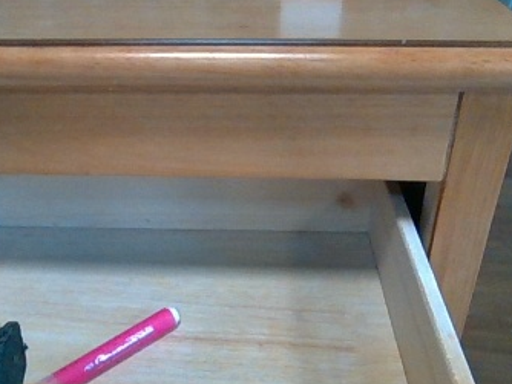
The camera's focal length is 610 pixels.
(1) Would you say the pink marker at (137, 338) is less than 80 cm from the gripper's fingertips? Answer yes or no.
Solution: Yes.
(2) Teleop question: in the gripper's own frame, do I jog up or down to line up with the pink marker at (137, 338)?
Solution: Down.
